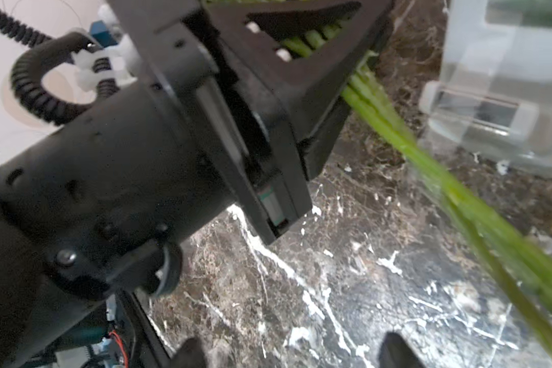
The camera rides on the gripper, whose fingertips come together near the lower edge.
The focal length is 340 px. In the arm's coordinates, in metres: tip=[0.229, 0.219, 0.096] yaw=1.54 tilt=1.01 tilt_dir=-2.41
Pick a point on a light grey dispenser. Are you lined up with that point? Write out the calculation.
Light grey dispenser: at (547, 39)
Where the gripper would land, going straight down: (439, 308)
Gap right in the image ≈ 0.056 m
Gap up in the image ≈ 0.087 m
Image right, in the arm's axes = (cos(yaw), sin(yaw)) = (cos(1.54), sin(1.54)) = (0.031, 1.000)
Image up, in the arm's axes = (-sin(yaw), cos(yaw)) = (-1.000, 0.031)
Move = gap right · image right + gap up · image up = 0.056 · (0.031, 1.000) + 0.087 · (-1.000, 0.031) = (-0.085, 0.059) m
New position = tip + move = (0.229, 0.219) + (-0.085, 0.059) = (0.144, 0.278) m
Length of the move = √((-0.085)² + 0.059²) = 0.103 m
Lined up (within 0.02 m)? 0.103 ≥ 0.02, so no
